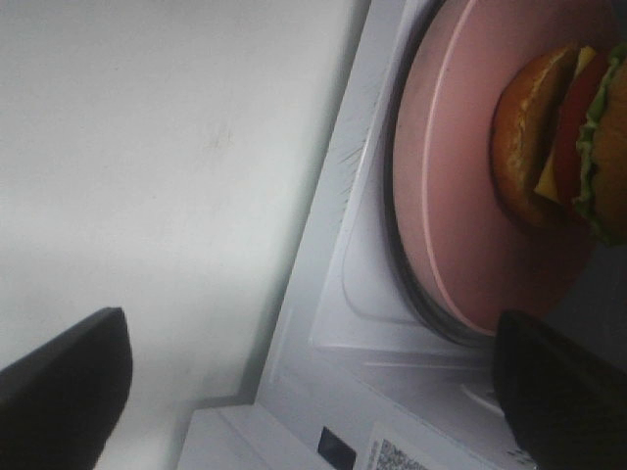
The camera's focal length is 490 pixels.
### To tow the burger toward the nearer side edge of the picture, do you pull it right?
yes

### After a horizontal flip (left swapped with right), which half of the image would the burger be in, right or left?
left

